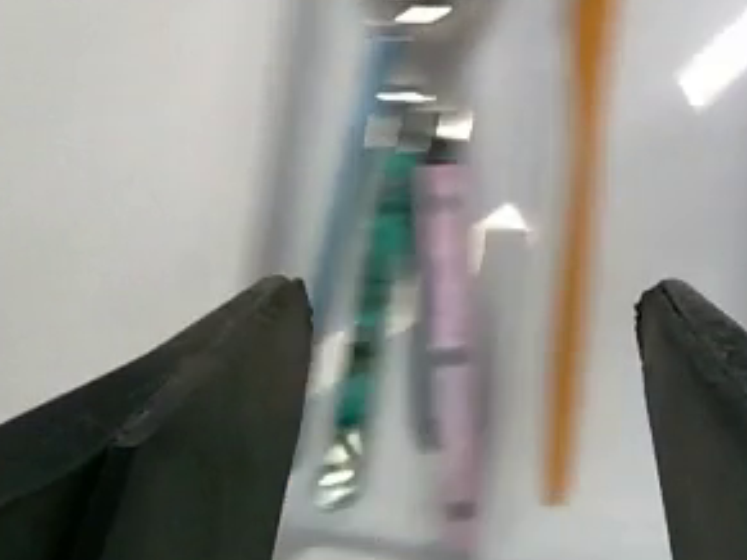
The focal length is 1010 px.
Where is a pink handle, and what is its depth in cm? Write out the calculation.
Pixel: (442, 181)
Edge pixels: (441, 162), (459, 544)
Size in the image = √((459 - 441)² + (544 - 162)²) = 382 px
Physical size ≈ 11.5 cm
Depth = focal length × physical size / size in the image = 1010 × 11.5 / 382 = 30.4 cm
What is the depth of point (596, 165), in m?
0.322
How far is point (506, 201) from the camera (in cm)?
32.1
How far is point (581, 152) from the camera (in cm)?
32.1
